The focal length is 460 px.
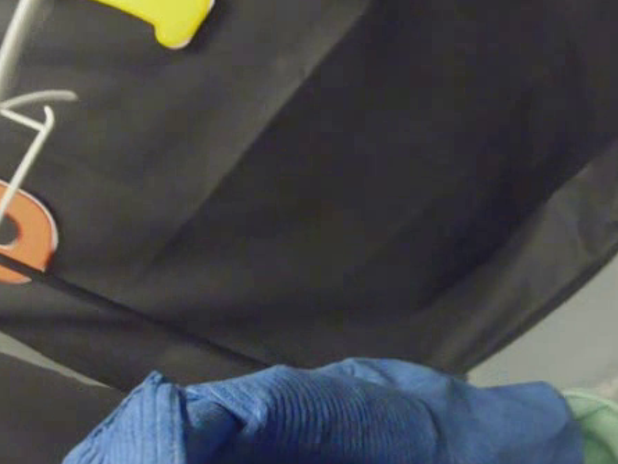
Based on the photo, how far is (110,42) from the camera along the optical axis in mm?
493

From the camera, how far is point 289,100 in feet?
1.928

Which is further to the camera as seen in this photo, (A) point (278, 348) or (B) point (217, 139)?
(A) point (278, 348)

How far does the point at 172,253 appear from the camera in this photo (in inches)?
26.76

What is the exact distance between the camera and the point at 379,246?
744 mm

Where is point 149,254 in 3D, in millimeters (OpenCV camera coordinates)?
(-254, 40, 674)

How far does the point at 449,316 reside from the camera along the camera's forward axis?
89.2 cm

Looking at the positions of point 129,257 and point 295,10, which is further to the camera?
point 129,257

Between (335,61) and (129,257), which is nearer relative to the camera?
(335,61)

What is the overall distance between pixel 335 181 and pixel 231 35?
0.901 feet

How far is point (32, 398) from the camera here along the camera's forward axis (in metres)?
0.687

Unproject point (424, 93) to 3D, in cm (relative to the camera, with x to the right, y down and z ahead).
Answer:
(18.4, -22.2, 60.9)

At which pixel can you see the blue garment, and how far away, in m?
[343,457], 0.138 m

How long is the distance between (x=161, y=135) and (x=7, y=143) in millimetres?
234

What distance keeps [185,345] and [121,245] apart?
0.237 metres

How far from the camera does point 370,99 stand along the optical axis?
0.603 m

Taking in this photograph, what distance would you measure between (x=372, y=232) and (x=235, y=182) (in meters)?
0.242

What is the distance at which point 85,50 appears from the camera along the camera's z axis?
1.608 ft
